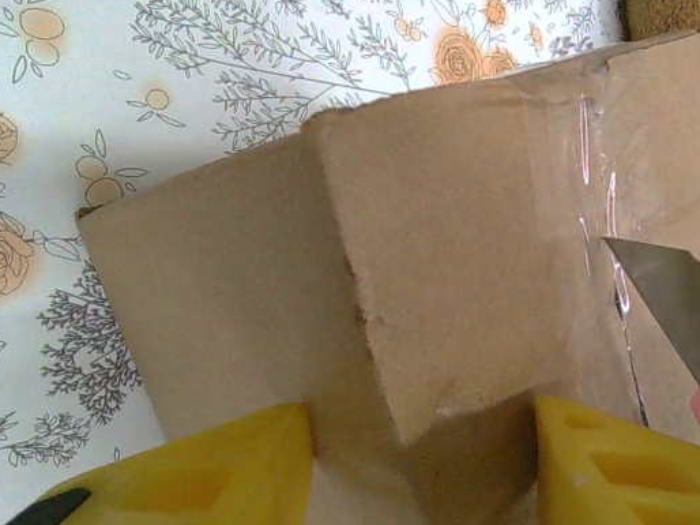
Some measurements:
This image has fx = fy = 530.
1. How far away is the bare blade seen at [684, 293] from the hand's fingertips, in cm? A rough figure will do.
Looks like 6 centimeters.
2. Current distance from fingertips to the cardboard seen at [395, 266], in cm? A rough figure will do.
About 4 centimeters straight-line.
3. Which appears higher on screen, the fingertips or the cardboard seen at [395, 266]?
The cardboard seen at [395, 266] is higher in the camera image.
